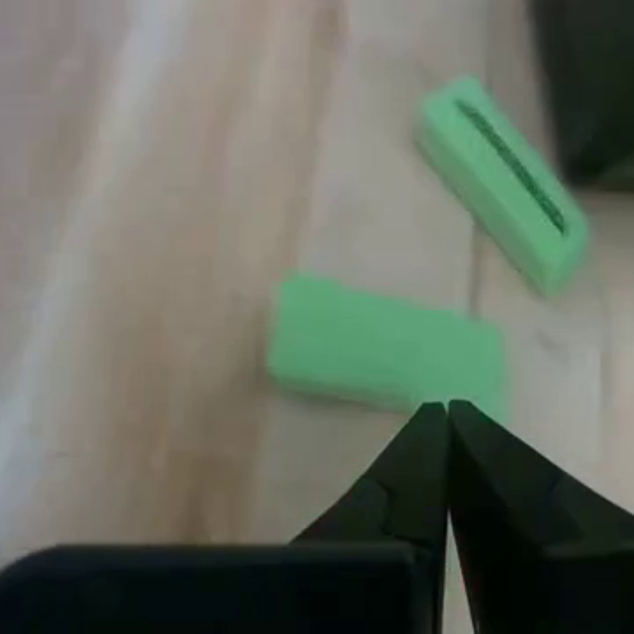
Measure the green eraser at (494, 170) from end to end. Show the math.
True size ≈ 5.8 cm
Edges: (432, 96), (575, 268)
Apparent size = √((575 − 432)² + (268 − 96)²) = 224 px
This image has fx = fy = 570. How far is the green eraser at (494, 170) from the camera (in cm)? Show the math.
Distance from the camera = focal length × true size / apparent size = 570 × 5.8 / 224 = 14.8 cm
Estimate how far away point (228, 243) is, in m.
0.120
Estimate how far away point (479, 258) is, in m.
0.148
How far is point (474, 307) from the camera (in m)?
0.144
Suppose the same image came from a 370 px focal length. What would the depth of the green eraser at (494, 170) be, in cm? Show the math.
Distance from the camera = focal length × true size / apparent size = 370 × 5.8 / 224 = 9.6 cm
